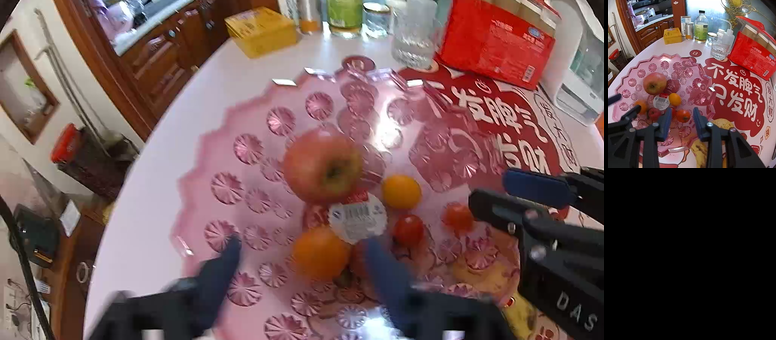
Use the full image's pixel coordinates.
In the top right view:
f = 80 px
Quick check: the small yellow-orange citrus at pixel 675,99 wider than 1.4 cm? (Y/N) Y
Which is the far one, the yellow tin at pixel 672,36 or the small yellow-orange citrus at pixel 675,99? the yellow tin
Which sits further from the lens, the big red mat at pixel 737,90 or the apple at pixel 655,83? the big red mat
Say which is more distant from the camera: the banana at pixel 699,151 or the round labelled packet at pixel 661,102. the round labelled packet
